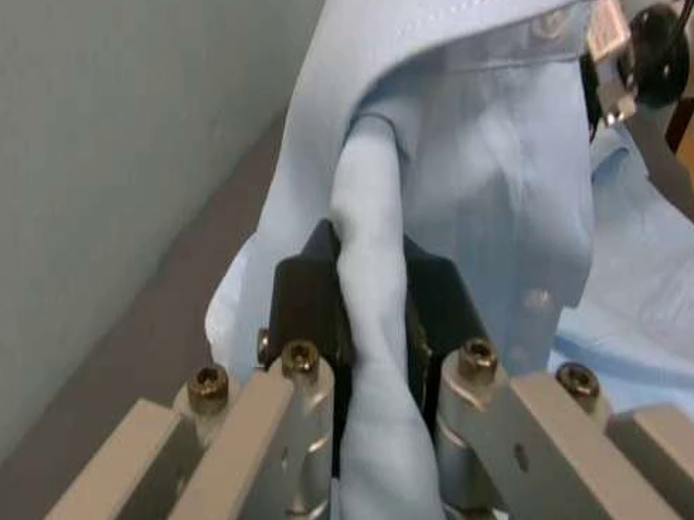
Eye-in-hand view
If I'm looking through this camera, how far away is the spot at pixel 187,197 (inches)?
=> In camera coordinates, the spot at pixel 187,197 has a depth of 24.5 inches.
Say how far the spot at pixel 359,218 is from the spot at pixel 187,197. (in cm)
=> Going straight from the spot at pixel 359,218 to the spot at pixel 187,197 covers 55.8 centimeters.
